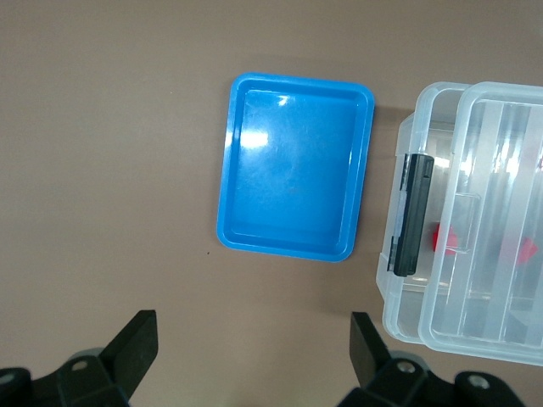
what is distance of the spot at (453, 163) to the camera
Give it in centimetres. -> About 45.5 centimetres.
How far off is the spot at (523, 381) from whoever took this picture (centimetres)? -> About 66.7 centimetres.
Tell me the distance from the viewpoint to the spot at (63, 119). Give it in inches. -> About 25.6 inches.
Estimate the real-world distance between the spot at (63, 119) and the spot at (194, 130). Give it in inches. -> About 10.6 inches.
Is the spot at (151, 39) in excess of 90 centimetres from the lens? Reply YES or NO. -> NO.
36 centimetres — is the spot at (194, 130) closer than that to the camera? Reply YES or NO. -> NO.
